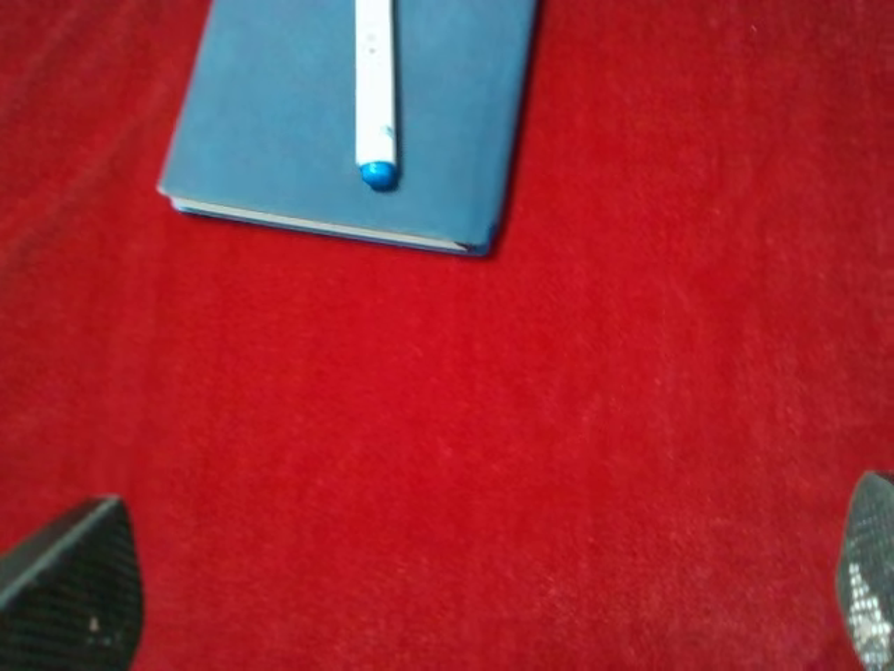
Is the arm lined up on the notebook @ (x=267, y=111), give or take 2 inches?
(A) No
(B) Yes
(A) No
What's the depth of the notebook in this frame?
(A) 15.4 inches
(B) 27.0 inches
(A) 15.4 inches
